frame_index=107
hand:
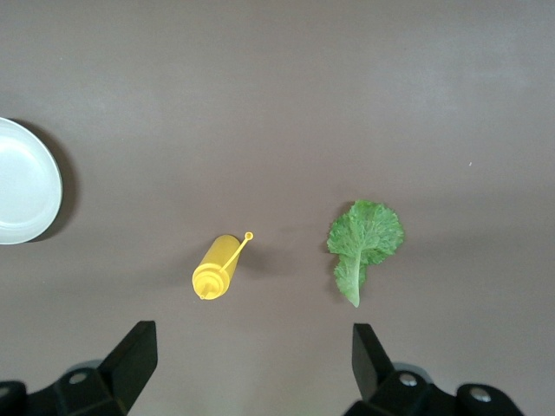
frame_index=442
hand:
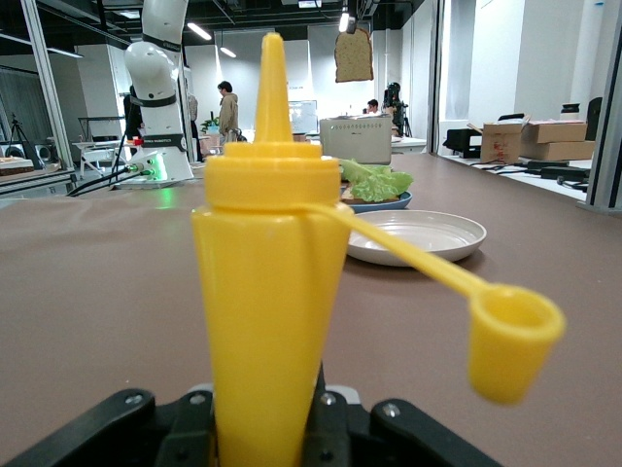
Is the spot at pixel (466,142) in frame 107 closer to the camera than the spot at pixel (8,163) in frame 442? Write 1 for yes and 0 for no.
1
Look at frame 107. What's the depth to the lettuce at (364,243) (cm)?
53.9 centimetres.
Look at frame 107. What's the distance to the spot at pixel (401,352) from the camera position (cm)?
60.6 centimetres.
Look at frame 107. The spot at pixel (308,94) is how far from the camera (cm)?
51.3 centimetres.
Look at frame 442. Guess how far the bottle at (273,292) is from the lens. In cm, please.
9.1 centimetres.
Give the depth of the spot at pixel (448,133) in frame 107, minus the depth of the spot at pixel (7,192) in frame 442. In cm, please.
-100.0 centimetres.
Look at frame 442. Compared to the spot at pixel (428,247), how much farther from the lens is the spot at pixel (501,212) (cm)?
18.9 centimetres.
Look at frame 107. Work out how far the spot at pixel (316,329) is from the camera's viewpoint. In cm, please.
59.5 centimetres.
